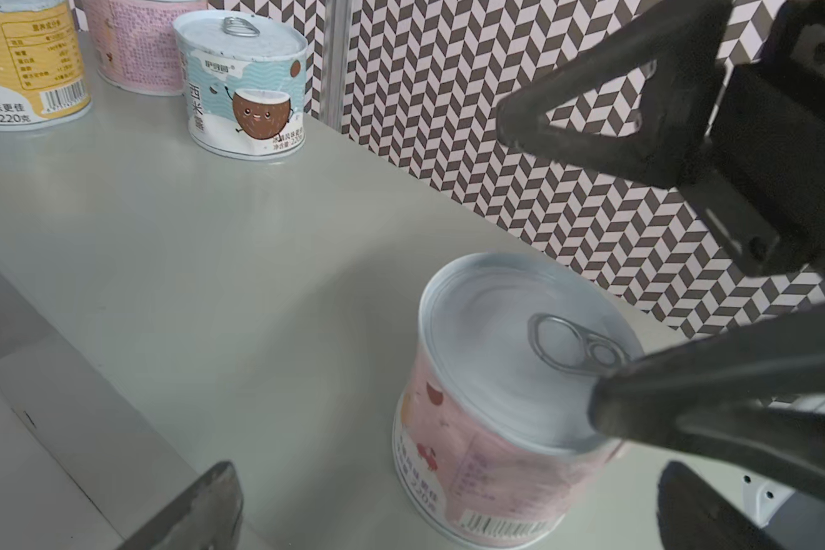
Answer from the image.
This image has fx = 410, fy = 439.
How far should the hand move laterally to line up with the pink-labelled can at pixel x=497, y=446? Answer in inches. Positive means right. +0.6
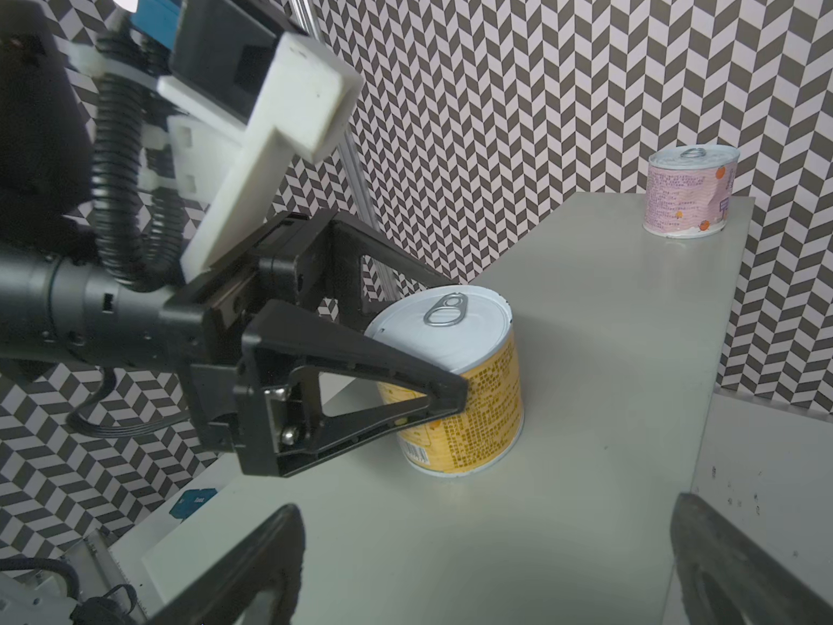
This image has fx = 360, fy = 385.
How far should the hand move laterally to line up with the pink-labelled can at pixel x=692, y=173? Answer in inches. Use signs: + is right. +7.5
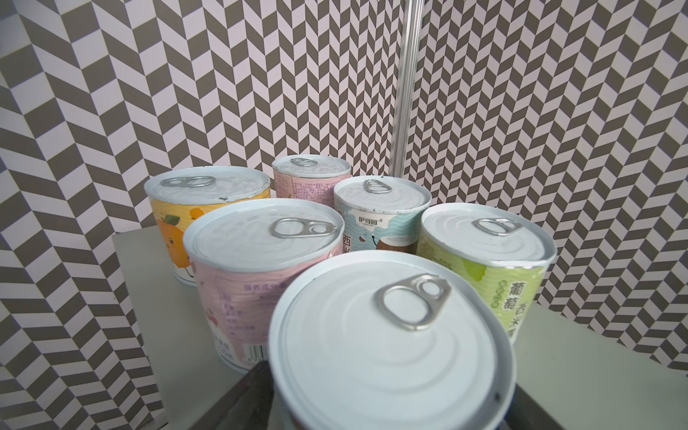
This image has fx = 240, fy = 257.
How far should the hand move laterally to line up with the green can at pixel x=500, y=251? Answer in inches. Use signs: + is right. +2.8
